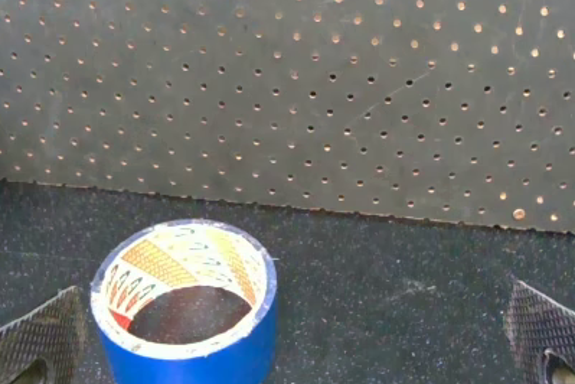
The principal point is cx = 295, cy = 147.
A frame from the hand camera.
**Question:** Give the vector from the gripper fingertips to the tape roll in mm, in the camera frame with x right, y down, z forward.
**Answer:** (-65, 31, 177)

